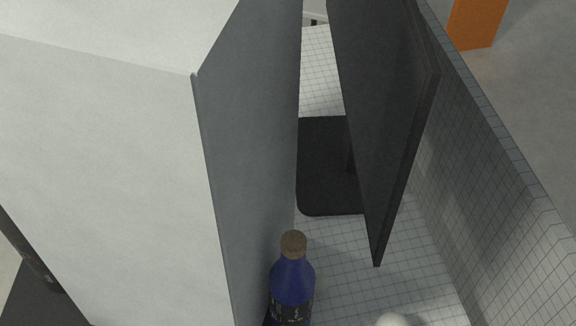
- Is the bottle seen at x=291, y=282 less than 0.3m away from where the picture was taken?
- No
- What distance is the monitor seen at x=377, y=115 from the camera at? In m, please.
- 0.633m
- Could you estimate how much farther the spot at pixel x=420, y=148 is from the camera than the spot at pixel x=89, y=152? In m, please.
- 0.585m
